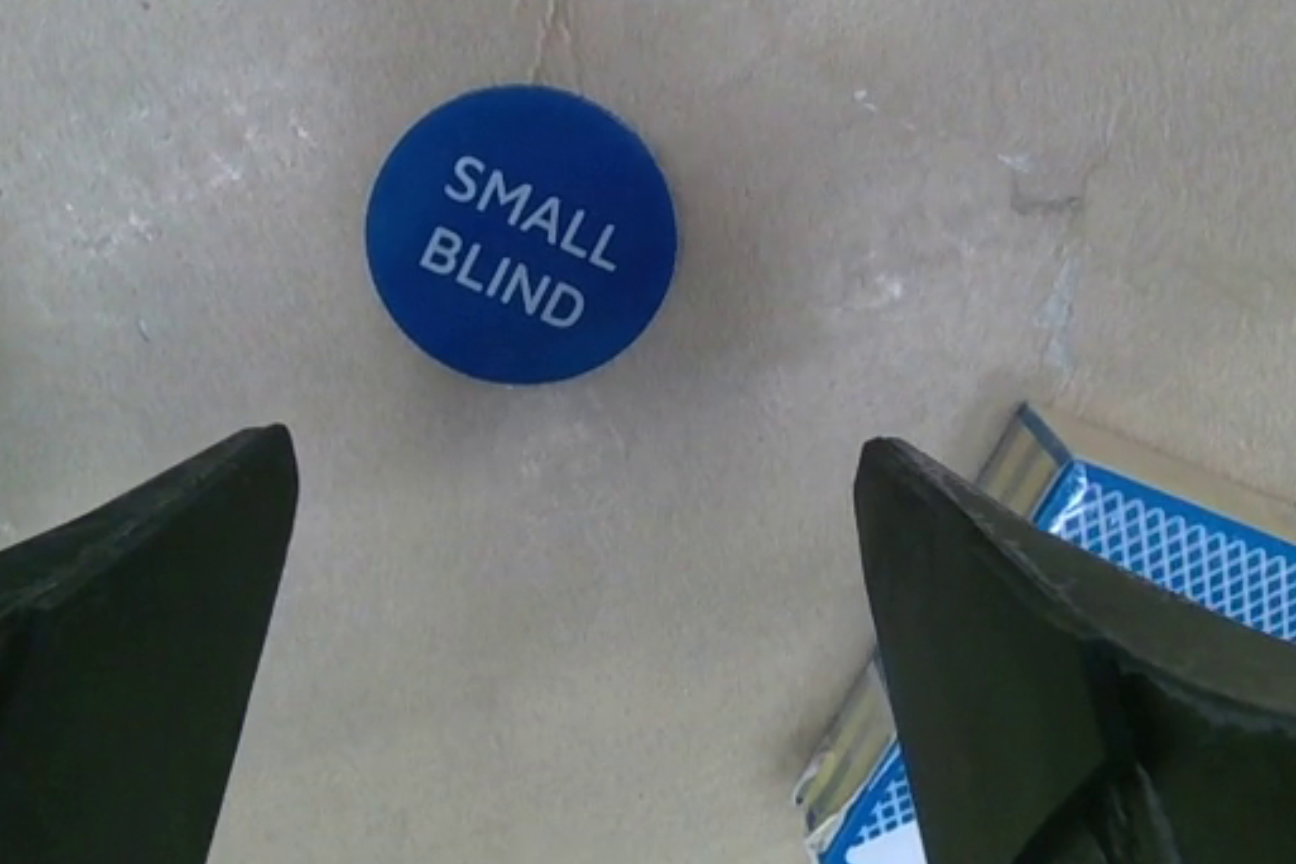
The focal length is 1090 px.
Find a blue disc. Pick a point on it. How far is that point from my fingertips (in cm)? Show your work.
Where the fingertips would meet: pixel (573, 453), depth ≈ 14.8 cm
Blue disc: pixel (521, 203), depth ≈ 17.0 cm
Ahead = object depth − fingertip depth = 17.0 − 14.8 = 2.2 cm
Right of the fingertips ≈ -0.9 cm
Down from the fingertips ≈ -3.5 cm
Straight-line distance = √(ahead² + right² + down²) = √(2.2² + (-0.9)² + (-3.5)²) = 4.2 cm
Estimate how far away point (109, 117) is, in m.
0.166
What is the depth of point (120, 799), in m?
0.096
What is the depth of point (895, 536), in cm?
12.5
